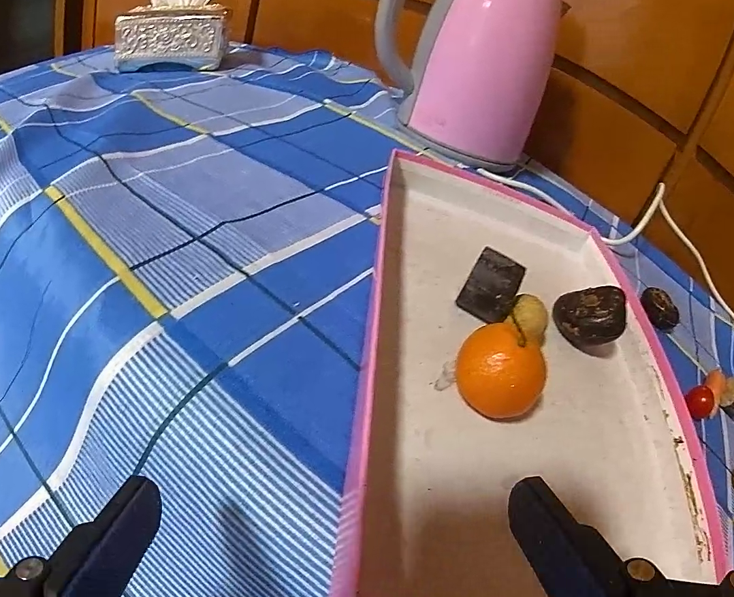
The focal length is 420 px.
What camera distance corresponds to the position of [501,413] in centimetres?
16.6

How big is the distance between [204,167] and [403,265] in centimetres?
16.8

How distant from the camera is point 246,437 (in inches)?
5.62

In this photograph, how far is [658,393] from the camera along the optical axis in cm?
20.7

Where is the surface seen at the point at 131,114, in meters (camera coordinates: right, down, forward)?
(-0.228, -0.194, 0.343)

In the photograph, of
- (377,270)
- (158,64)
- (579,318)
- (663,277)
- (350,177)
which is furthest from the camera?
(158,64)

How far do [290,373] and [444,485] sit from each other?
7.6cm

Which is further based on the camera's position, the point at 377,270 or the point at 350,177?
the point at 350,177

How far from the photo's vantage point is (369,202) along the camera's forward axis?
0.980 ft

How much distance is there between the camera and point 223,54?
1.747ft

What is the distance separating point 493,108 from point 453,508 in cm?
37.3

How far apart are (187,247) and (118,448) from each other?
111 mm

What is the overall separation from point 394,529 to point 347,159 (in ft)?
0.99

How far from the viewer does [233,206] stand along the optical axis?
9.90 inches

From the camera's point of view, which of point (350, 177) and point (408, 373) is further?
point (350, 177)

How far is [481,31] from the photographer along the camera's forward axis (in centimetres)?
33.2

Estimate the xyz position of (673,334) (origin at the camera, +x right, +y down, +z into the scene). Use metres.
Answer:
(0.296, 0.023, 0.323)

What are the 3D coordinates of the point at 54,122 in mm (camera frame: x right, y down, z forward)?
(-297, -188, 300)

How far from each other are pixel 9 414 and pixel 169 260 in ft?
0.41

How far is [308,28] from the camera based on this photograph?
64.6 cm

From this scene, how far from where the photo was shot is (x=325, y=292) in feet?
0.69

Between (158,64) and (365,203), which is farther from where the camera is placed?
(158,64)

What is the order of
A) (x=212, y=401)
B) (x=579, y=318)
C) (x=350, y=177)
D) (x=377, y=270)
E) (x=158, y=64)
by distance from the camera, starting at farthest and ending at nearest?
(x=158, y=64) > (x=350, y=177) > (x=579, y=318) > (x=377, y=270) > (x=212, y=401)
